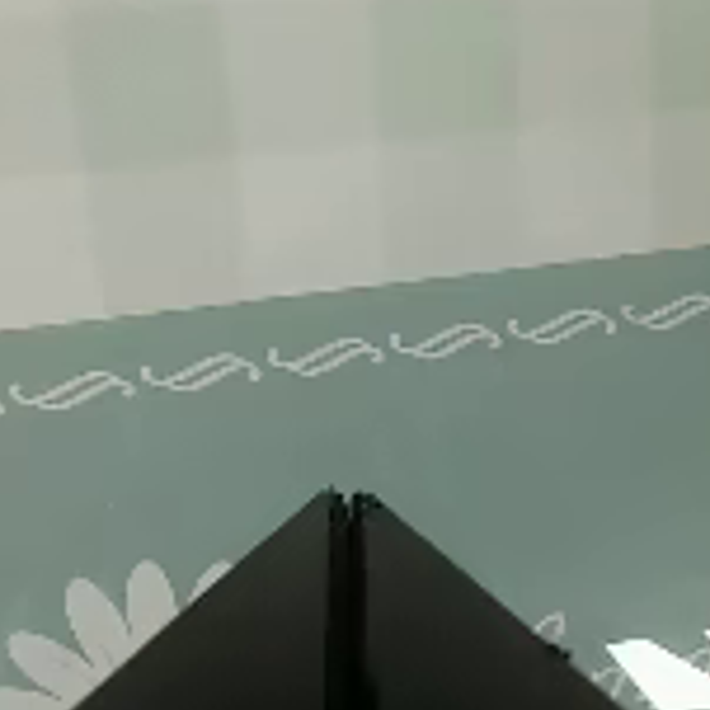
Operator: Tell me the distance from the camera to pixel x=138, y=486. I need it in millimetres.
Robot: The camera depth at pixel x=138, y=486 is 321 mm.
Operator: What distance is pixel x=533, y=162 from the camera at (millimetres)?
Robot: In camera coordinates, pixel x=533, y=162 has a depth of 319 mm.
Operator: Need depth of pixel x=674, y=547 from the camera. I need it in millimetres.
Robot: The distance between the lens and pixel x=674, y=547 is 357 mm.
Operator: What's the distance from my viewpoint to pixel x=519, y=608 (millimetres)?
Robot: Relative to the camera, pixel x=519, y=608 sits at a depth of 352 mm.
